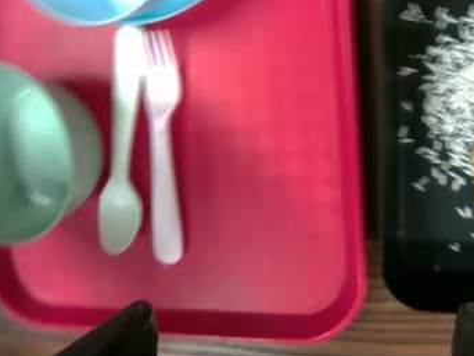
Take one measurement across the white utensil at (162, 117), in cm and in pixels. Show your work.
Real size ~ 15.9 cm
Edge pixels: (162, 31), (164, 262)
Size in the image = sqrt((164 - 162)**2 + (262 - 31)**2) = 231 px
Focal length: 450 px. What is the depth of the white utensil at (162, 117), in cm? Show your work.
Depth = focal length * real size / size in the image = 450 * 15.9 / 231 = 31.0 cm
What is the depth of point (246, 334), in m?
0.306
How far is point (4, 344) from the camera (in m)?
0.379
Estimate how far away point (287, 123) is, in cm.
28.8
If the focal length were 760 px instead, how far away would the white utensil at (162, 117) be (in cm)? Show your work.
Depth = focal length * real size / size in the image = 760 * 15.9 / 231 = 52.3 cm
